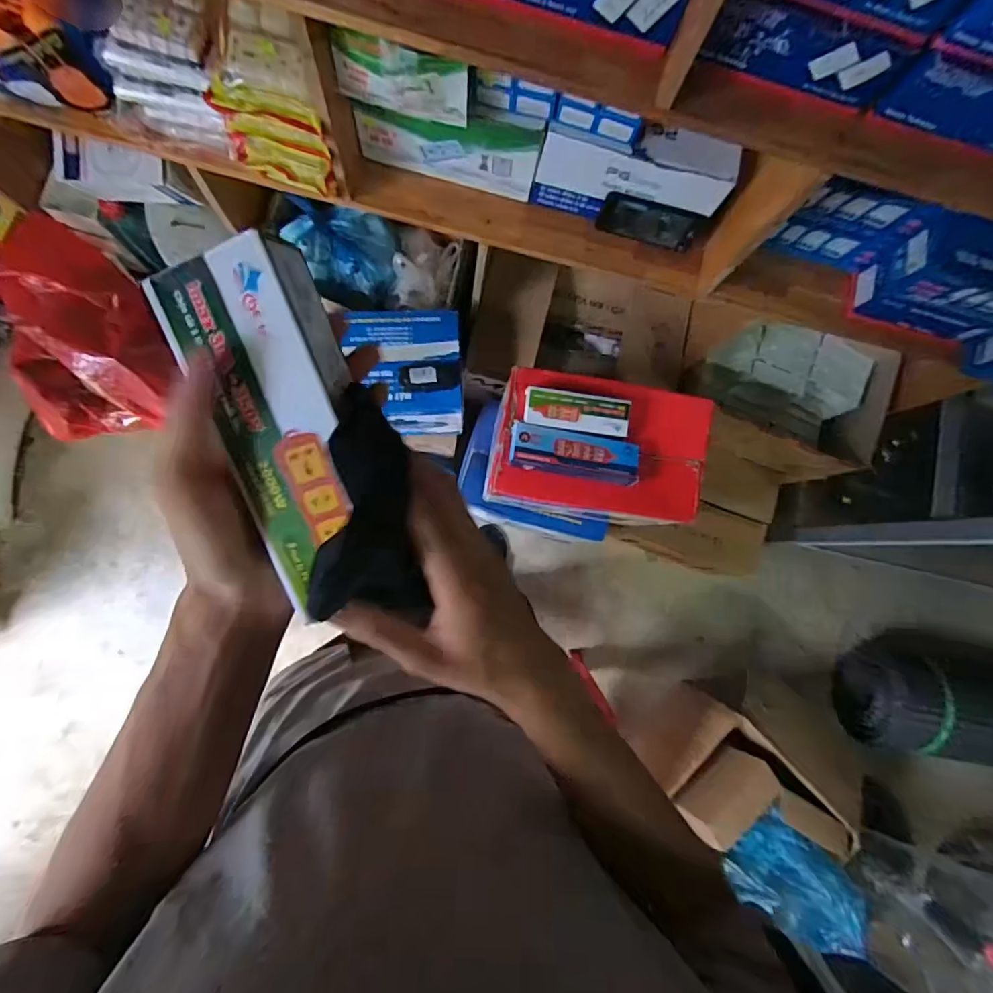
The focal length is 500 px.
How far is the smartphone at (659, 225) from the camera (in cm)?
82.2
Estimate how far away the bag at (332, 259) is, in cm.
105.9
